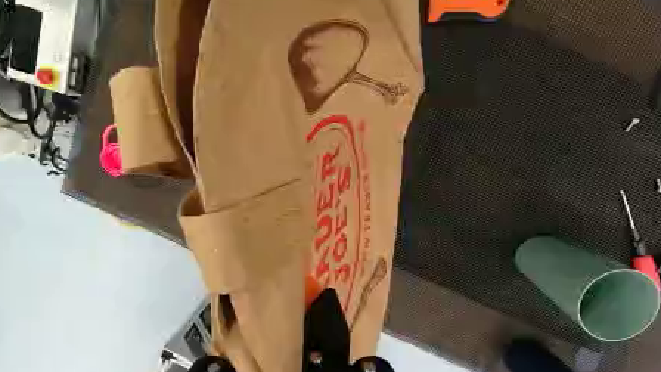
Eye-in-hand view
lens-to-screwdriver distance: 0.526m.
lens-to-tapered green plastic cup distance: 0.449m.
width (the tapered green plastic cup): 0.083m.
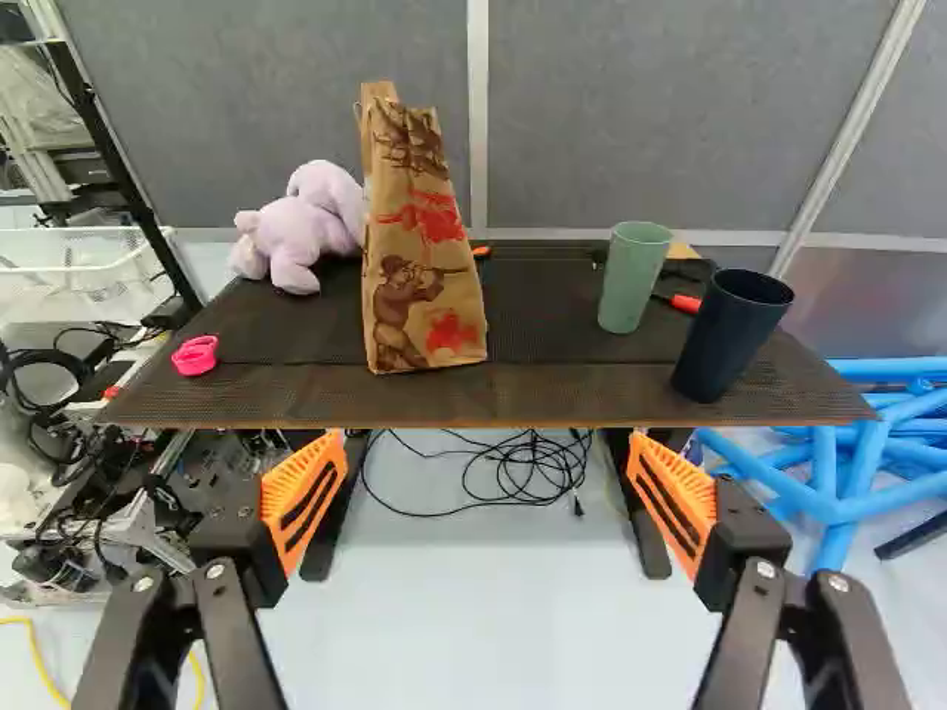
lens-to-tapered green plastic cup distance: 0.516m.
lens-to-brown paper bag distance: 0.459m.
